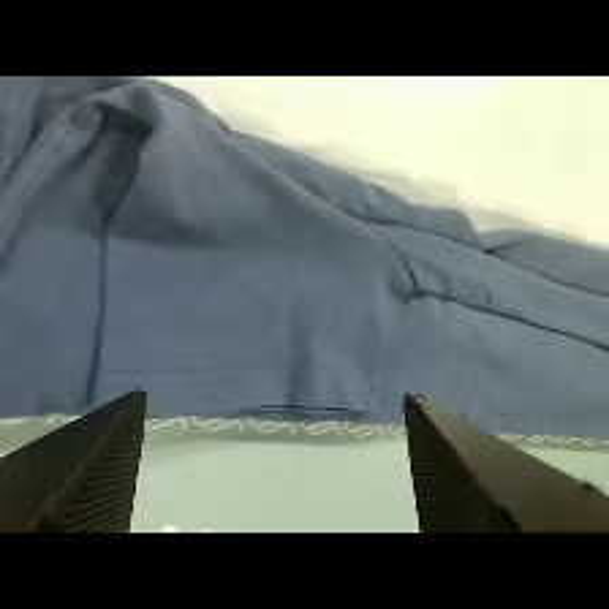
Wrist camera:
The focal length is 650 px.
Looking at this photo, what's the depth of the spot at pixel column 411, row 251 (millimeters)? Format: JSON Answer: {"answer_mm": 448}
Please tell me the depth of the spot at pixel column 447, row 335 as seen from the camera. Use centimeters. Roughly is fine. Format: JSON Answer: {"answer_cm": 46}
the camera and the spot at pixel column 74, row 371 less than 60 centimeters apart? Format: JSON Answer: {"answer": true}
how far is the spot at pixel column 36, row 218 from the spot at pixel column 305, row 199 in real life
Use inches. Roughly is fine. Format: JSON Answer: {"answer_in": 6}
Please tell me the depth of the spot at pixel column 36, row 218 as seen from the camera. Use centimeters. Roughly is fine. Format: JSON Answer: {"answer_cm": 31}
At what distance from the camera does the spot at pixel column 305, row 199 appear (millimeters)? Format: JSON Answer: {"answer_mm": 402}
